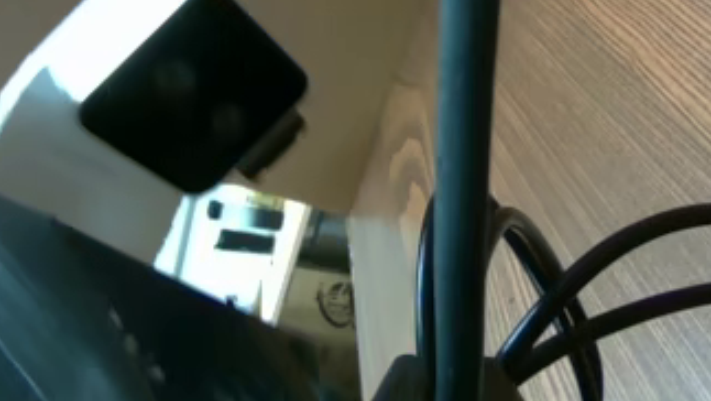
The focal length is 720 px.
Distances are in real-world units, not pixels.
point-to-point distance the spot at 67,298–the spot at 533,49 ... 14.2in
closer to viewer the spot at 342,206 vs the spot at 285,298 ... the spot at 342,206
the spot at 544,232 depth value ... 14.5in
real distance the spot at 544,232 to the spot at 5,243 ... 11.6in
